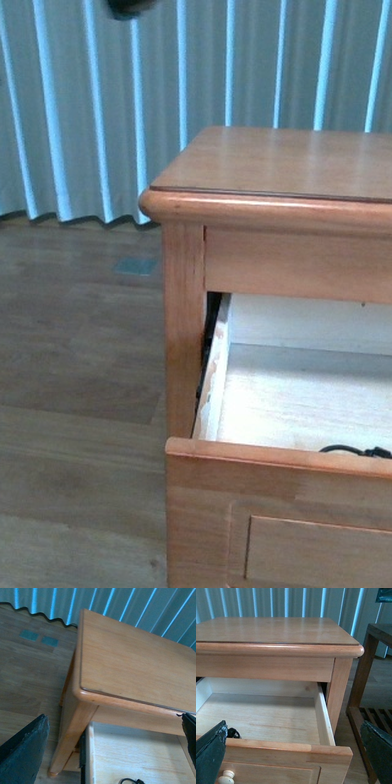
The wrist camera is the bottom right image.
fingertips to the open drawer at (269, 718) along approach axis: 10 inches.
